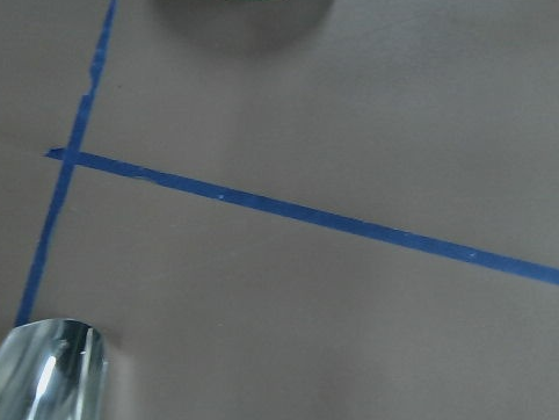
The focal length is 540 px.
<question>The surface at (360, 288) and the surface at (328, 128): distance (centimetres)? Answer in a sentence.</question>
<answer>The distance separating the surface at (360, 288) and the surface at (328, 128) is roughly 10.9 centimetres.</answer>
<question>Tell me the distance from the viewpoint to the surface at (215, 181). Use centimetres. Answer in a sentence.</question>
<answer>Looking through the camera, the surface at (215, 181) is about 36.9 centimetres away.</answer>
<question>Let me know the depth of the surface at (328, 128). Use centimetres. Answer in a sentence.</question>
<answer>The surface at (328, 128) sits 36.3 centimetres from the camera.</answer>
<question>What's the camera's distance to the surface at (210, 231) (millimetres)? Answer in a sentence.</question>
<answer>From the lens, the surface at (210, 231) is about 366 millimetres away.</answer>
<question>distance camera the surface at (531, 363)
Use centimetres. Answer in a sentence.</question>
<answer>The depth of the surface at (531, 363) is 33.6 centimetres.</answer>
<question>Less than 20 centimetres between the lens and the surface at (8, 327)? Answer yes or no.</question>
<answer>No.</answer>
